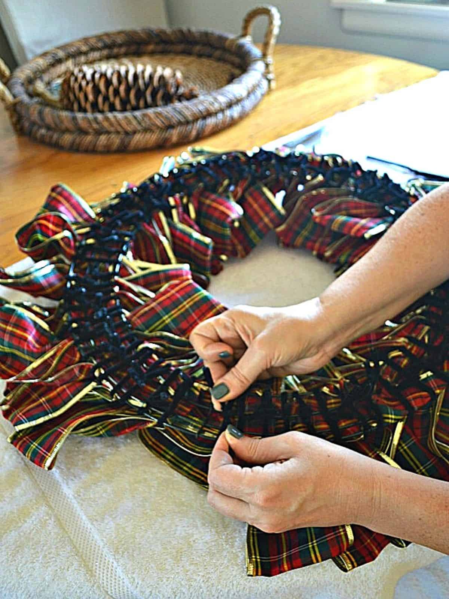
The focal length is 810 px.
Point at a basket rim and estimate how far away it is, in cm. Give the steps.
Position in the image: (142, 113)
Edge pixels: (15, 96), (265, 65)
Size in the image = sqrt((265 - 15)^2 + (96 - 65)^2) = 252 px
Actual size ≈ 38.0 cm
Distance = focal length * actual size / size in the image = 810 * 38.0 / 252 = 122.1 cm
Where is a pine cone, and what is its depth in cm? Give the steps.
Position in the image: (122, 88)
Edge pixels: (61, 89), (195, 88)
Size in the image = sqrt((195 - 61)^2 + (89 - 88)^2) = 134 px
Actual size ≈ 20.0 cm
Distance = focal length * actual size / size in the image = 810 * 20.0 / 134 = 120.9 cm
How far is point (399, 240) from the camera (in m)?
0.799
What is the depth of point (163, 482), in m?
0.742
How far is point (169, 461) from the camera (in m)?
0.752
